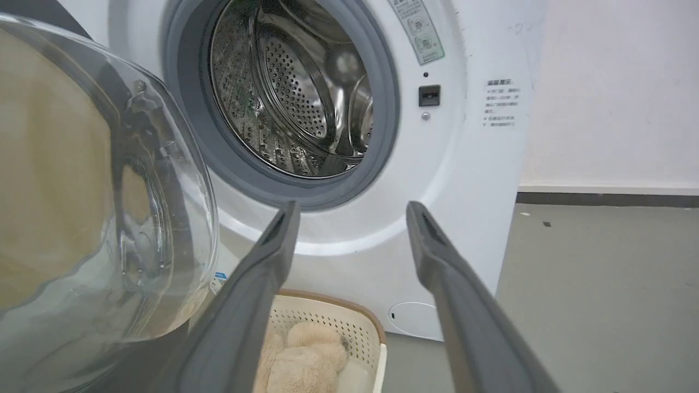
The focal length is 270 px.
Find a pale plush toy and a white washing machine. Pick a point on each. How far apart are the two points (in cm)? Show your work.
Pale plush toy: pixel (307, 364), depth ≈ 41.9 cm
White washing machine: pixel (355, 99), depth ≈ 68.6 cm
Difference in the image plane ≈ 51.9 cm
Depth difference = 68.6 - 41.9 = 26.7 cm
Distance = sqrt(difference in the image plane^2 + depth difference^2) = sqrt(51.9^2 + 26.7^2) = 58.4 cm
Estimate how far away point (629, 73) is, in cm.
59.1
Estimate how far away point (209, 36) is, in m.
0.380
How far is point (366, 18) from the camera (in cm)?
26.7
